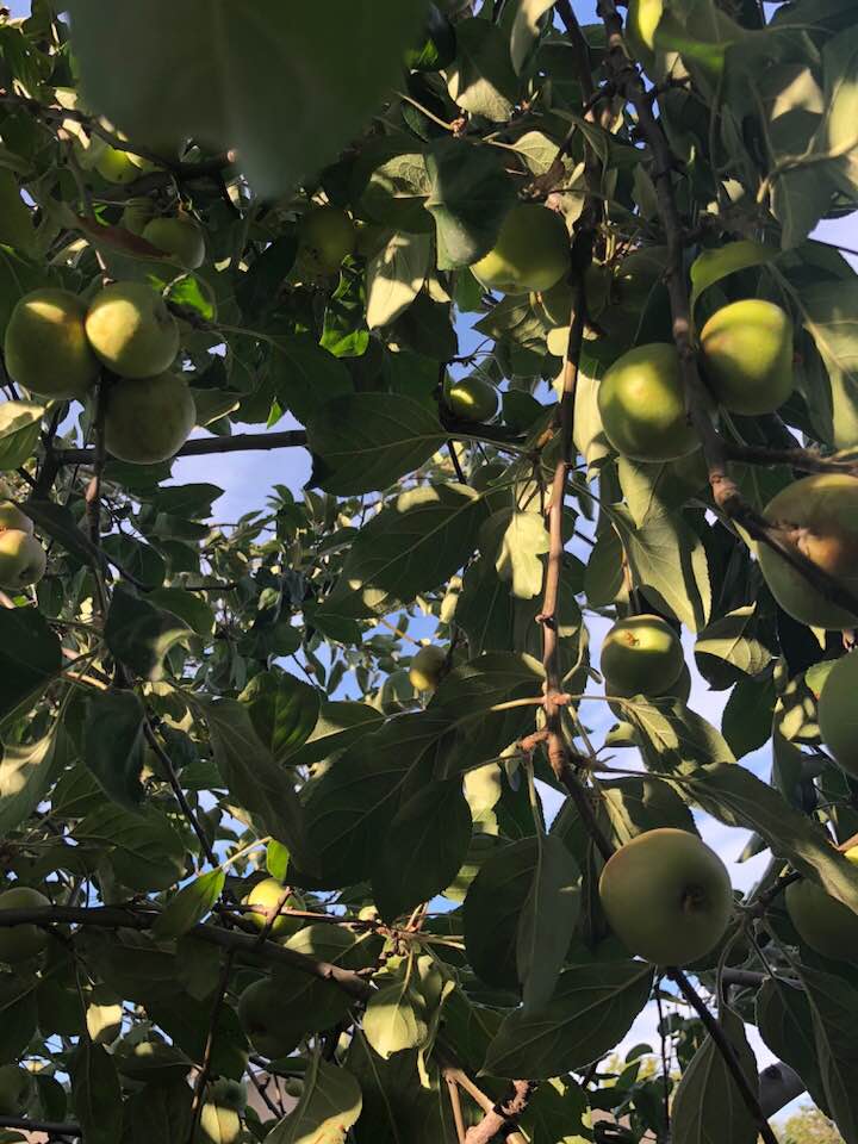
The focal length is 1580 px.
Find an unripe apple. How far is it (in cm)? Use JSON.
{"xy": [667, 896], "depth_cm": 72.1}
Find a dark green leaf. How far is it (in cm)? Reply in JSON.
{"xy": [422, 847], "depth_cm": 83.0}
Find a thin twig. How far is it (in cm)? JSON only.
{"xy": [179, 793], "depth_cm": 96.2}
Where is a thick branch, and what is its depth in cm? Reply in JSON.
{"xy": [211, 446], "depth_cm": 125.6}
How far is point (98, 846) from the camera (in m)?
1.04
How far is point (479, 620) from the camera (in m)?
0.97
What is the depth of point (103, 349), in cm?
83.9
